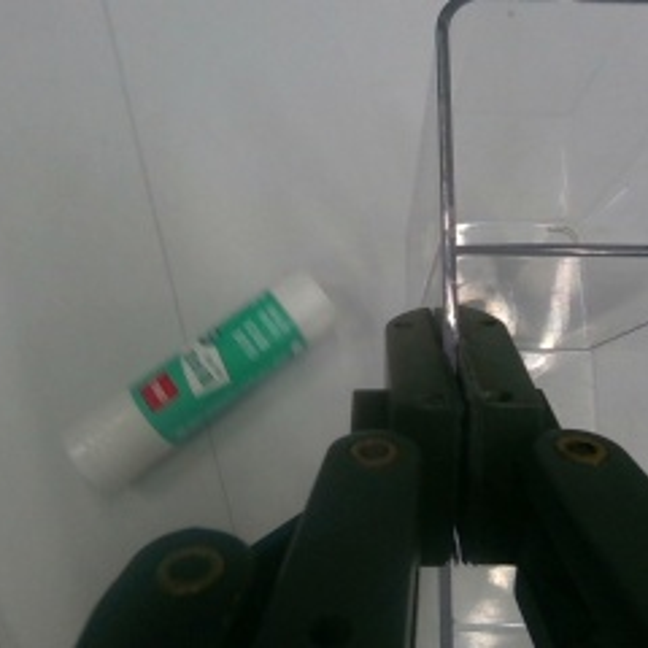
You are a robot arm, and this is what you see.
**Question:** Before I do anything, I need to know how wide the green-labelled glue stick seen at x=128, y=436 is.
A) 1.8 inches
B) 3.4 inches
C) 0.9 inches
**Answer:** C)

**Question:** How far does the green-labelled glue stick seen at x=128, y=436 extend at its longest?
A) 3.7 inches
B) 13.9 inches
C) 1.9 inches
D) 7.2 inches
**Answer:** A)

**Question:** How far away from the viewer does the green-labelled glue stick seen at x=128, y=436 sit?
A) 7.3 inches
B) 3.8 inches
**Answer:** A)

